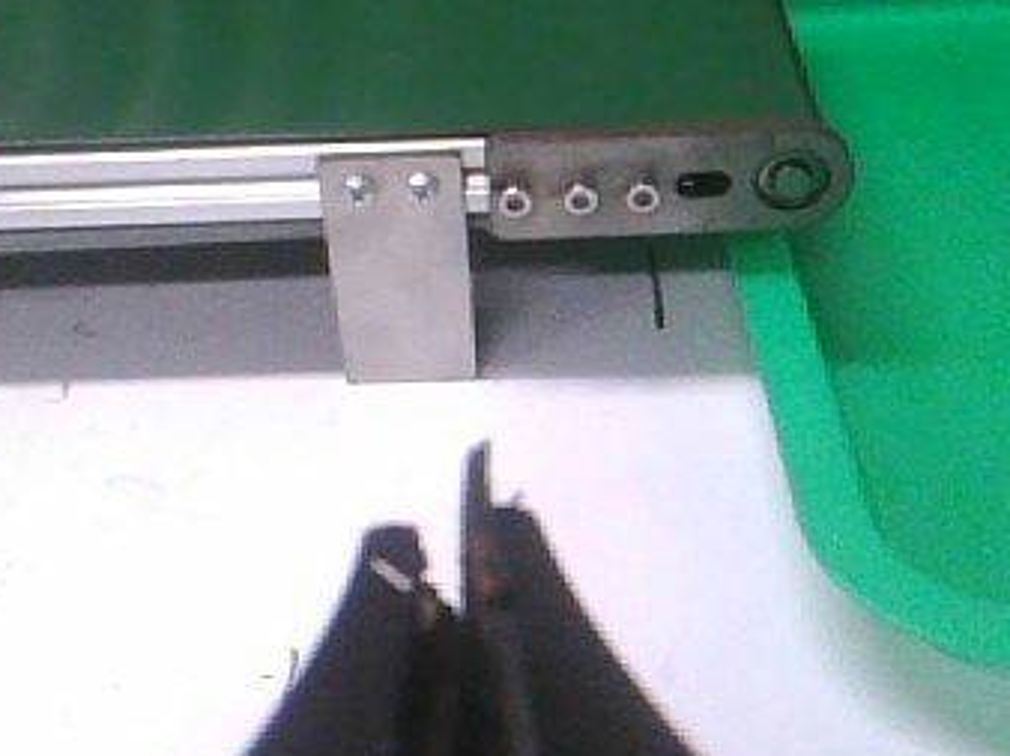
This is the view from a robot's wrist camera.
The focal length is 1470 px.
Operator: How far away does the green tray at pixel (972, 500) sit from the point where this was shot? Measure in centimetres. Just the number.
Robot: 32.5
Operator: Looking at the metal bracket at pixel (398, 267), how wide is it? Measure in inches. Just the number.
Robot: 1.3
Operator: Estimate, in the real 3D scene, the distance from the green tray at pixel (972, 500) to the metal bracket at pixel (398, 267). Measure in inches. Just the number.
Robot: 5.5
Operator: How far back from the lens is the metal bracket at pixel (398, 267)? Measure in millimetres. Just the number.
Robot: 351
